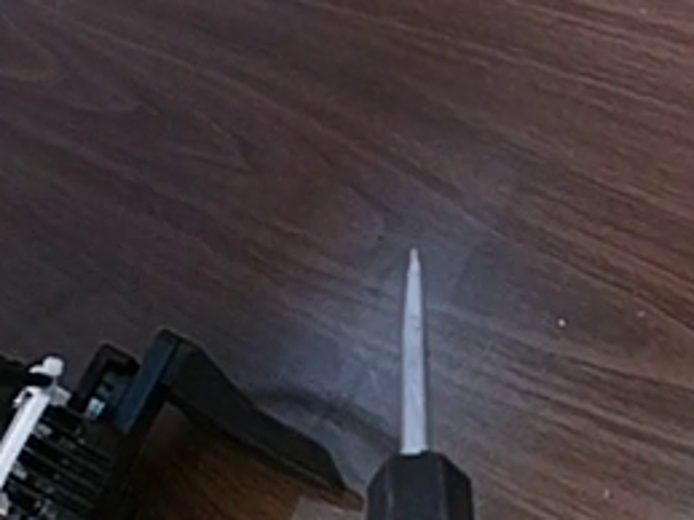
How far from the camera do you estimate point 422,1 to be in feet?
1.481

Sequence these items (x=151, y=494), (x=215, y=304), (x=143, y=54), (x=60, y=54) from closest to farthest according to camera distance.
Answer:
(x=151, y=494), (x=215, y=304), (x=143, y=54), (x=60, y=54)

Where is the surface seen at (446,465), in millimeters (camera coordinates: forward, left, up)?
(114, -12, -26)

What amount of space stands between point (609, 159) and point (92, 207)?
27.4 cm

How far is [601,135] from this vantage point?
0.376 m

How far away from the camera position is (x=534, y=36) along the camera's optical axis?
0.413m

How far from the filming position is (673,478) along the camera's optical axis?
306mm

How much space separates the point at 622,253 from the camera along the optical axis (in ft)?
1.148

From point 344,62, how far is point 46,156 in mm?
192

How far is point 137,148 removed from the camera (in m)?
0.488

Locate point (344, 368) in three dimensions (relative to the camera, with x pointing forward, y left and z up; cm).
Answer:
(37.9, 0.1, -4.5)

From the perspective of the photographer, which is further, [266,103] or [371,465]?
[266,103]

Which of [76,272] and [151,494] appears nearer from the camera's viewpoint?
[151,494]

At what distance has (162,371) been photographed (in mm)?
328

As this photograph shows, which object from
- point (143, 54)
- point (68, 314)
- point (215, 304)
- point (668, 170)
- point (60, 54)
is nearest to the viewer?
point (668, 170)

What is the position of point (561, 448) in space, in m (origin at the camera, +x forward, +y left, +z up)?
(0.327, -0.078, -0.071)

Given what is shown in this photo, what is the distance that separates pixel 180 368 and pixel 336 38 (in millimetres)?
212

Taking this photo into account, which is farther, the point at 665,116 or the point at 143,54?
the point at 143,54

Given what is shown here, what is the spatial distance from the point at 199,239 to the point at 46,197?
0.119m

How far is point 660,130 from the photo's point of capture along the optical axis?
0.366m

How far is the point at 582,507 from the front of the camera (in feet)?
1.032

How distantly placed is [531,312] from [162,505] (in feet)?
0.594

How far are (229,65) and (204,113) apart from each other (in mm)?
31
